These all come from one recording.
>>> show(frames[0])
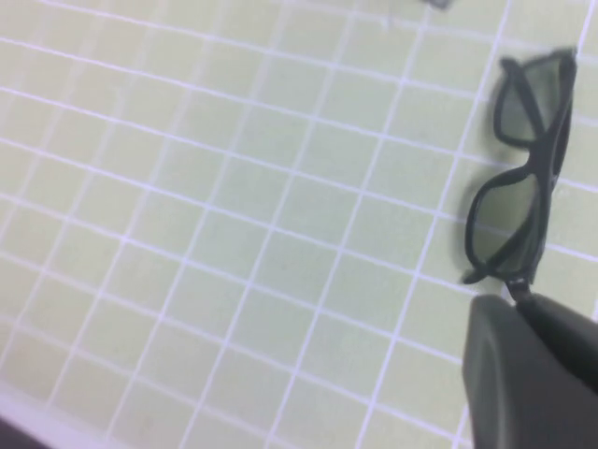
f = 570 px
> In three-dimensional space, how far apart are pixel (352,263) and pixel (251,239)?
The Euclidean distance from pixel (352,263) to pixel (251,239) measures 0.069 m.
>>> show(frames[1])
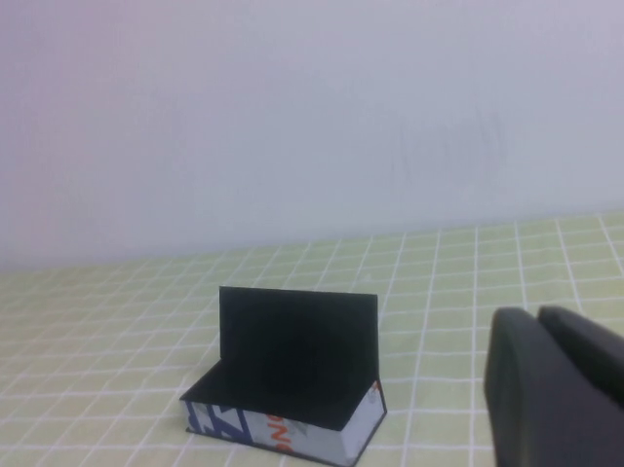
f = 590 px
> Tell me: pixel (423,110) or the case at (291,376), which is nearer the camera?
In the depth comparison of pixel (423,110) and the case at (291,376), the closer one is the case at (291,376).
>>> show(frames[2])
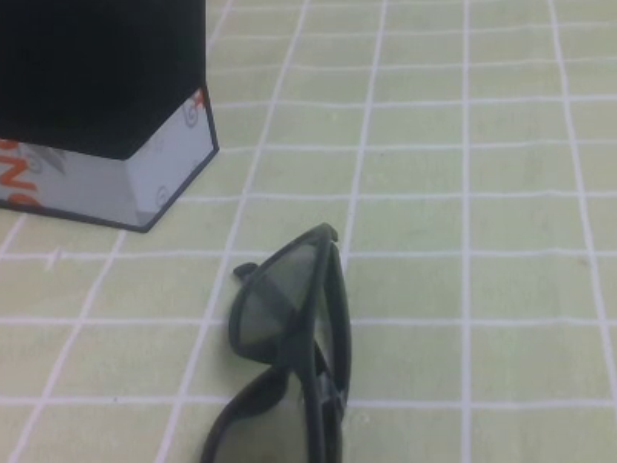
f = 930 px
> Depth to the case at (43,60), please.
The case at (43,60) has a depth from the camera of 0.433 m.
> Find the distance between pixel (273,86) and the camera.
The estimated depth of pixel (273,86) from the camera is 0.503 m.
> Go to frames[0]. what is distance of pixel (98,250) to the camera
The picture puts pixel (98,250) at a depth of 0.396 m.
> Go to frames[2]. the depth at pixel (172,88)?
From where the picture was taken, pixel (172,88) is about 0.419 m away.
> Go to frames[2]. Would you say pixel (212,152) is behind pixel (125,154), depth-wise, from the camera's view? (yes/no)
yes
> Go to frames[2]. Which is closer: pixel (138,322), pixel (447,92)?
Out of pixel (138,322) and pixel (447,92), closest to the camera is pixel (138,322).
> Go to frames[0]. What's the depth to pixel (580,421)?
From the lens, pixel (580,421) is about 0.066 m away.
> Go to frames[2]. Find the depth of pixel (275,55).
From the lens, pixel (275,55) is about 0.532 m away.
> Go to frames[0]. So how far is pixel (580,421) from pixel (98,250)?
The actual distance between pixel (580,421) and pixel (98,250) is close to 0.372 m.
